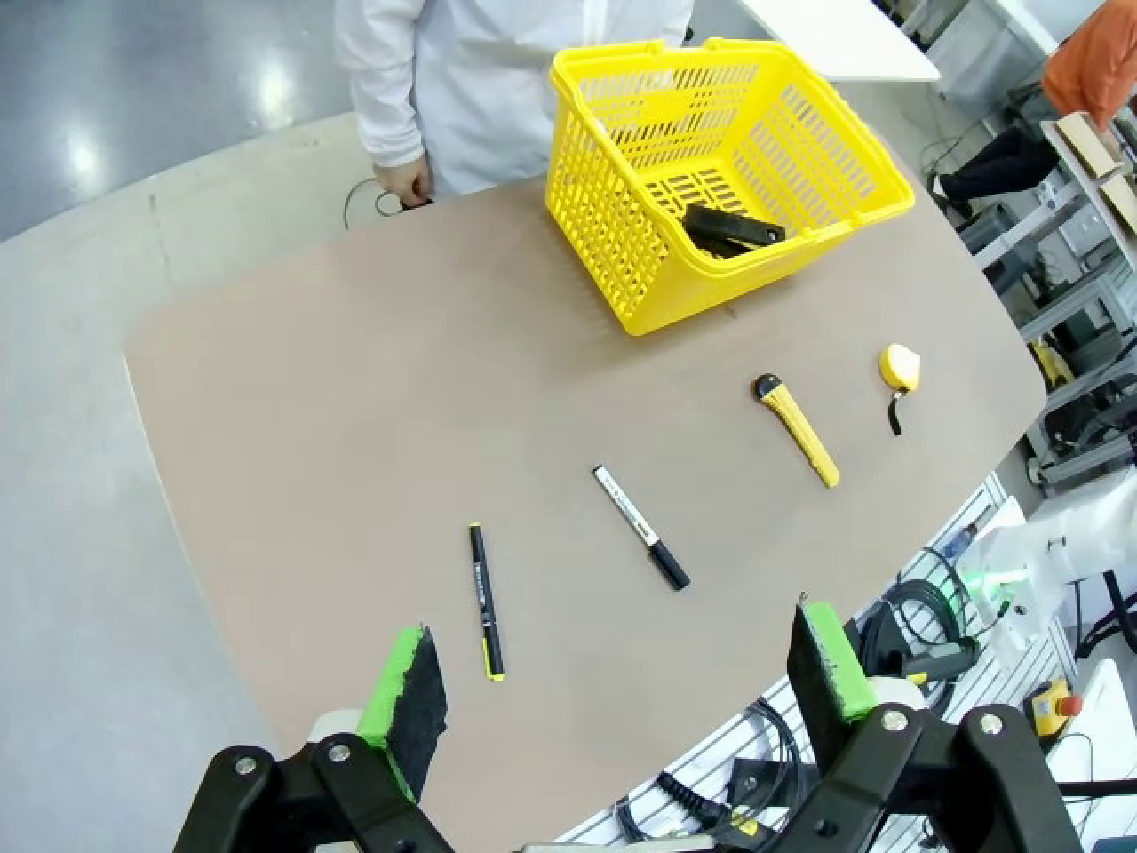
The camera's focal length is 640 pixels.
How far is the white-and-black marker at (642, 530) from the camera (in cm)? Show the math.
True span ≈ 13.8 cm
Opposite edges: (596, 467), (684, 587)
Apparent span = √((684 - 596)² + (587 - 467)²) = 149 px
Distance from the camera = focal length × true span / apparent span = 640 × 13.8 / 149 = 59.3 cm
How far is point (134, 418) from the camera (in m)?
1.264
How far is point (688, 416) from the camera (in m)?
0.643
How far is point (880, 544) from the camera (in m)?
0.665
